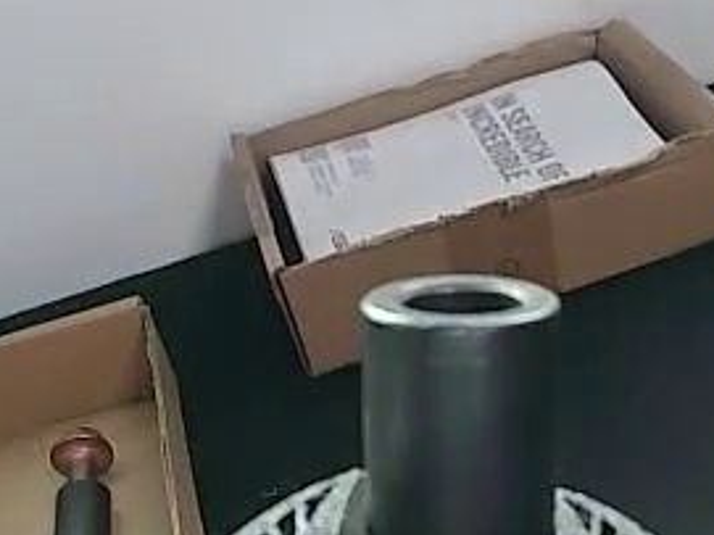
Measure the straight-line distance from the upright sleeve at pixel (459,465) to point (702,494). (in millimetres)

275 millimetres

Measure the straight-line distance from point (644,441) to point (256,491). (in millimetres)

136 millimetres

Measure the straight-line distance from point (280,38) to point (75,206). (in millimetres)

119 millimetres

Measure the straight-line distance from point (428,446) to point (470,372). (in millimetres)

8 millimetres

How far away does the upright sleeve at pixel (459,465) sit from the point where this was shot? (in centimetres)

11.4 centimetres

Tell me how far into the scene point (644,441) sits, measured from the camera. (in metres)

0.390 metres

